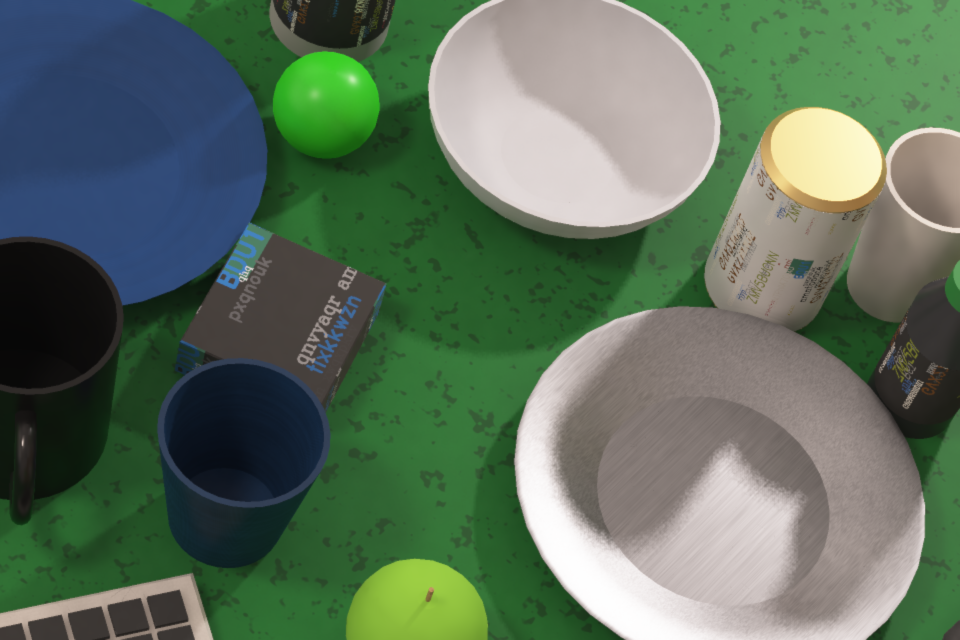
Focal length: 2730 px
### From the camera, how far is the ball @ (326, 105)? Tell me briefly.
1.42m or so.

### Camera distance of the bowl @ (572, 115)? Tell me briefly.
I'd say 1.51m.

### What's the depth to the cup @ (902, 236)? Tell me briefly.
1.41m or so.

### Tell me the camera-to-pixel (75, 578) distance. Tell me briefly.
Pixel (75, 578) sits about 1.30m away.

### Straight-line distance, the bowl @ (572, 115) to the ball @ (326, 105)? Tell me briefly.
0.16m

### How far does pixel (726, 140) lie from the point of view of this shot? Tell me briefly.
Maybe 1.53m.

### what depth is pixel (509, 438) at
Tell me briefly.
1.39m.

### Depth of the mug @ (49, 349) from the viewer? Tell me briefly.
Around 1.36m.

